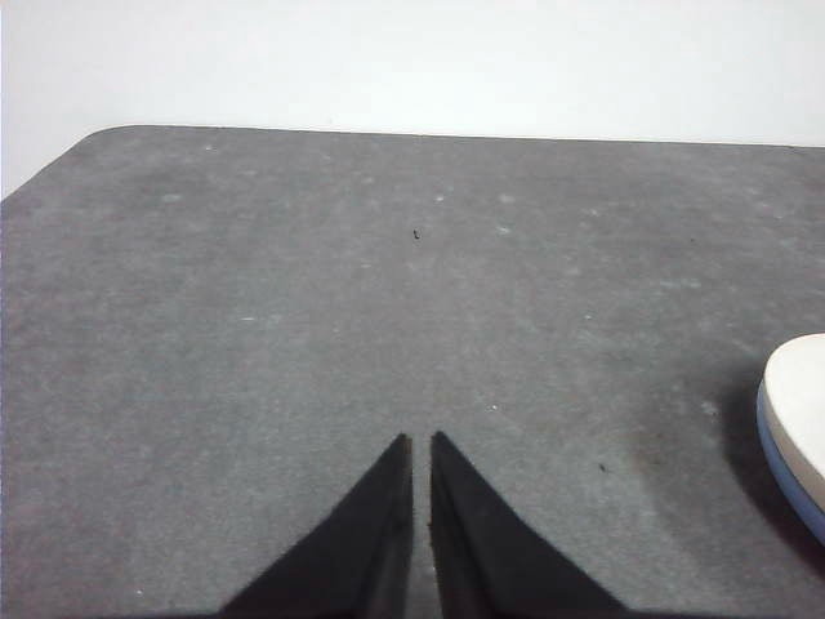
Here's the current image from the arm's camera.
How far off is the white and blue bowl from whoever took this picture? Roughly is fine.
The camera is separated from the white and blue bowl by 10 inches.

